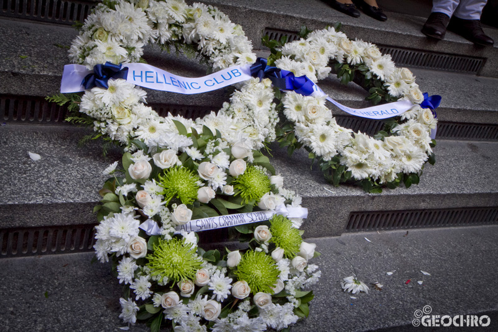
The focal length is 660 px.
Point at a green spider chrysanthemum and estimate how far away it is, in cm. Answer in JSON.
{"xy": [174, 260], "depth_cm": 118.0}
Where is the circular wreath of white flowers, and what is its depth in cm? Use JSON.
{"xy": [340, 141], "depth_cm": 148.8}
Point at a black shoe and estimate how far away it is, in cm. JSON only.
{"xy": [470, 30], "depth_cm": 212.6}
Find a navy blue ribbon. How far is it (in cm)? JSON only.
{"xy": [281, 78], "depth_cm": 152.0}
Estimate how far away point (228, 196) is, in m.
1.315
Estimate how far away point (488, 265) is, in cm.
159.0
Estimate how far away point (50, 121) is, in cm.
150.1
